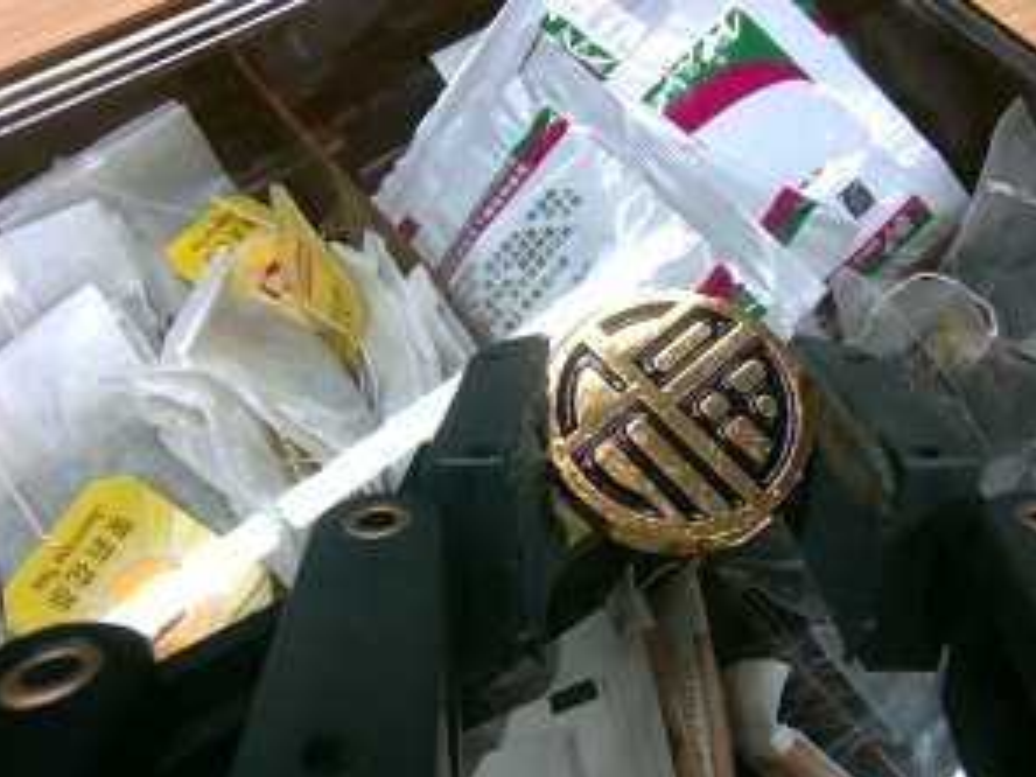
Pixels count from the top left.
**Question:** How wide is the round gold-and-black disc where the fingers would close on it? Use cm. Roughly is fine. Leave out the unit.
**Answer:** 3

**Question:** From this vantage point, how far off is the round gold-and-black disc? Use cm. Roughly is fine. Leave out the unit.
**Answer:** 9

